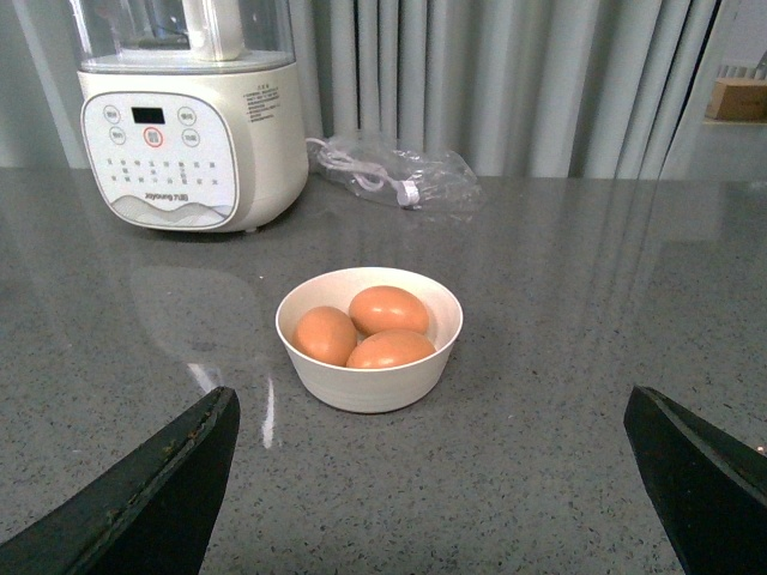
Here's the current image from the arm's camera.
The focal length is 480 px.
Of the appliance and the round white bowl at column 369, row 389, the one closer to the gripper's fingertips is the round white bowl.
Projected onto the approach axis, the distance from the fingertips to the topmost egg comes to 0.202m.
The side-to-side move that centers the gripper on the topmost egg is 0.007m left.
